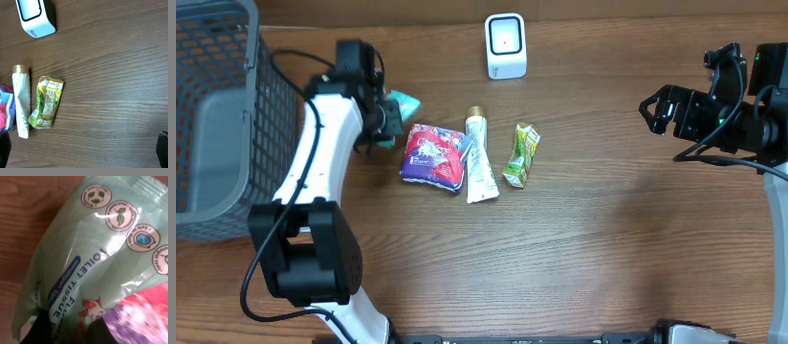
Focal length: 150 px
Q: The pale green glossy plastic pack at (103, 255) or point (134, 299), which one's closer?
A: The pale green glossy plastic pack at (103, 255)
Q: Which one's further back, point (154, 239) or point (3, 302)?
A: Point (3, 302)
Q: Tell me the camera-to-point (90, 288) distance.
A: 3.0 inches
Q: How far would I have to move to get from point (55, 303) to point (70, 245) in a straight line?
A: 1.2 inches
